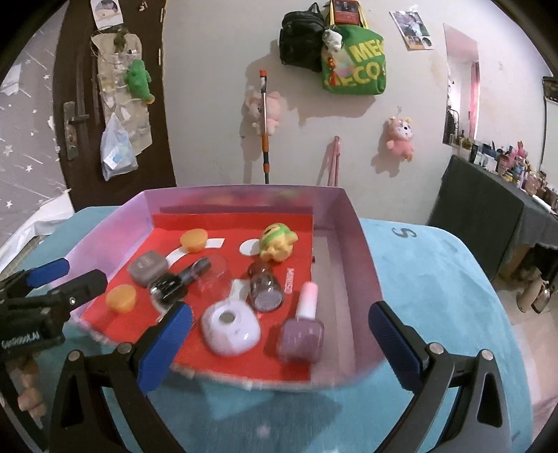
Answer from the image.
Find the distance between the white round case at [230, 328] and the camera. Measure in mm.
About 150 mm

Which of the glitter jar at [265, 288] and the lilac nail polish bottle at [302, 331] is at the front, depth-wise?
The lilac nail polish bottle

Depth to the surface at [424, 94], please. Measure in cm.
About 77.8 cm

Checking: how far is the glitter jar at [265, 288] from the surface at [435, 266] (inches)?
About 8.9 in

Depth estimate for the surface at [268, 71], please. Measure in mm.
About 872 mm

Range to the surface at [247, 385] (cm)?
About 10.4 cm

